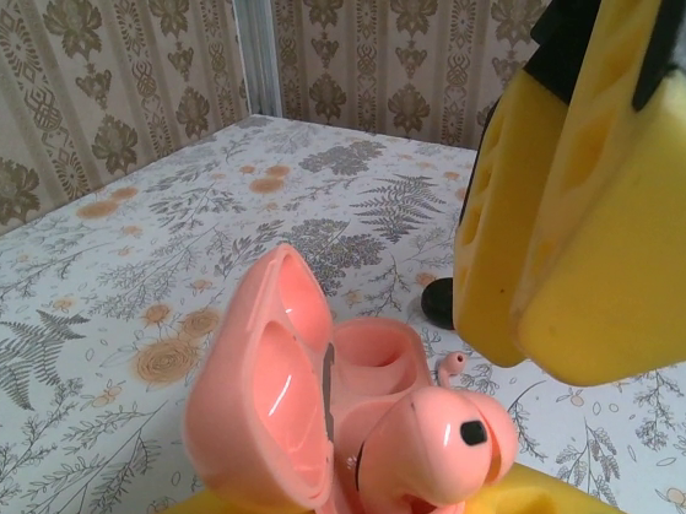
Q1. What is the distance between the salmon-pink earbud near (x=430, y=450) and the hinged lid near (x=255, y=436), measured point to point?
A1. 23 mm

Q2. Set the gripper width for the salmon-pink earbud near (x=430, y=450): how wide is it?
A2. 16 mm

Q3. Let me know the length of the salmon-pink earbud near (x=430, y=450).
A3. 22 mm

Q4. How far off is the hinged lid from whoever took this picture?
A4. 58 mm

